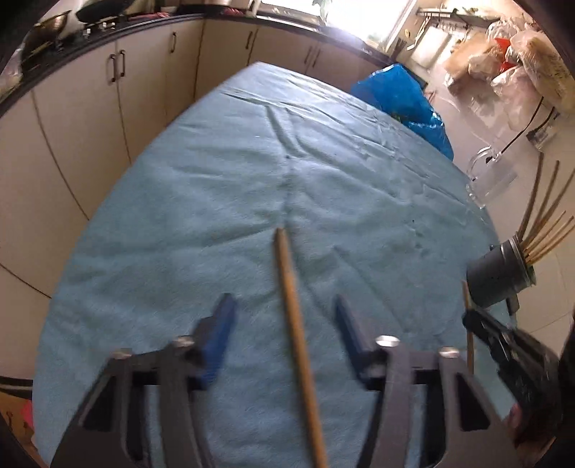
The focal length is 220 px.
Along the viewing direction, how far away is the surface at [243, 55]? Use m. Somewhere near 0.996m.
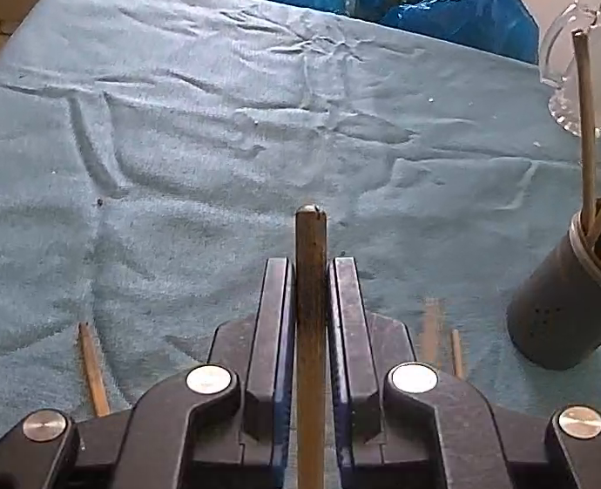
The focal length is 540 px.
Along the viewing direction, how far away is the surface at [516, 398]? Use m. Somewhere near 0.328m.
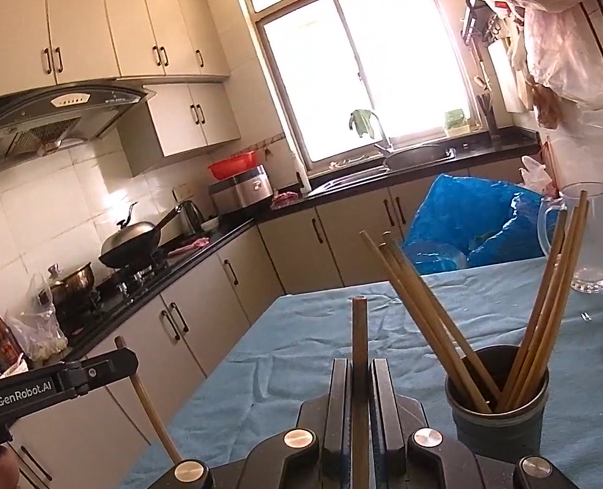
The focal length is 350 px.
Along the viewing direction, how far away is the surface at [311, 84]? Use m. Somewhere near 2.137m.
